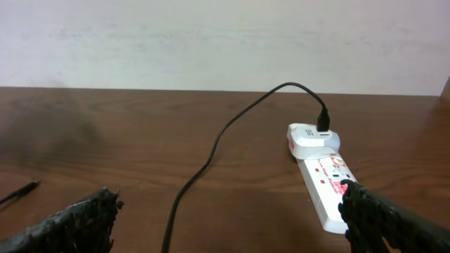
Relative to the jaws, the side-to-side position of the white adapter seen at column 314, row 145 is 132mm right.
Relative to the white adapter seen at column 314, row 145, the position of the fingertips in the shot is lower.
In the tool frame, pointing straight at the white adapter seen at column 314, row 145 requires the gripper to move down.
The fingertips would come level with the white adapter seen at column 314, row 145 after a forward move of 219mm.
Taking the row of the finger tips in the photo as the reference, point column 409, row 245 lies below it.
